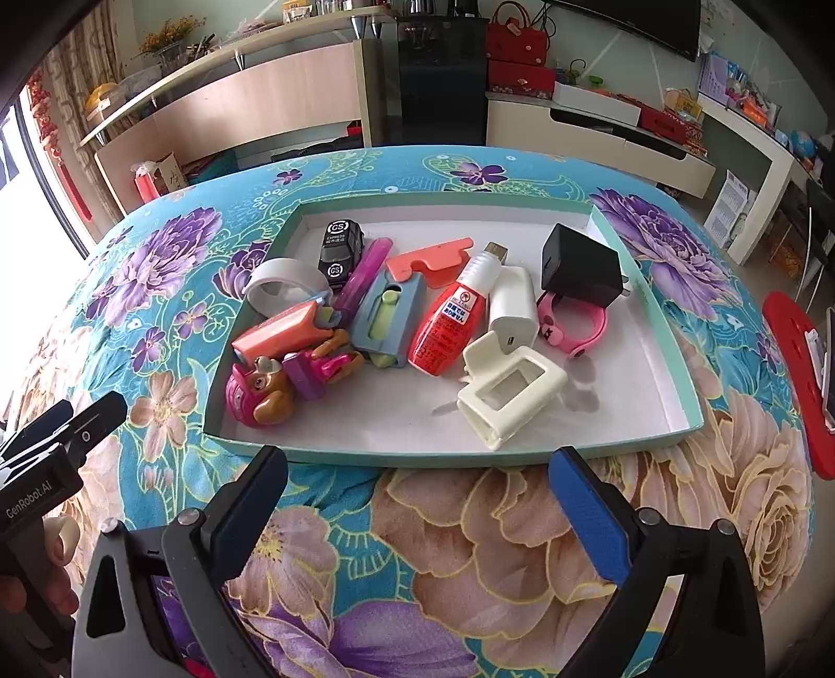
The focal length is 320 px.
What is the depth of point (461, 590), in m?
0.126
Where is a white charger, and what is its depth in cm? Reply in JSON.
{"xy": [511, 316], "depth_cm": 16.0}
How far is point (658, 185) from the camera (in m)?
1.170
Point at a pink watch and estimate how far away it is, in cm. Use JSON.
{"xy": [555, 335], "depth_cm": 18.9}
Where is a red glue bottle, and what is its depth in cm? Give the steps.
Pixel: (448, 326)
Edges: (439, 295), (479, 319)
Size in the image = √((479 − 439)² + (319 − 295)²) = 47 px
True size ≈ 2.6 cm
Depth = focal length × true size / size in the image = 320 × 2.6 / 47 = 17.7 cm
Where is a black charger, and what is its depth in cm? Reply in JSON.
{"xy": [581, 269], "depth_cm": 17.3}
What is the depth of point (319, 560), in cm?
13.7
